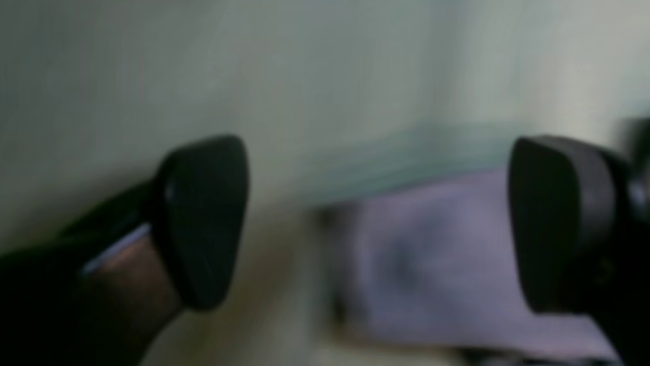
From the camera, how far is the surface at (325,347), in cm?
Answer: About 19.0 cm.
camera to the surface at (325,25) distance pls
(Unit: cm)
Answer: It's roughly 15.6 cm from the lens.
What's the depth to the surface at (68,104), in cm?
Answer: Estimated at 13.3 cm.
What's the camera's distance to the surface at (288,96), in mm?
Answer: Somewhere near 159 mm.
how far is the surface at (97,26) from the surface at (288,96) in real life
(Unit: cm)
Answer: approx 6.1 cm
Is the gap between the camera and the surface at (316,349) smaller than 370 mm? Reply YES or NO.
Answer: YES
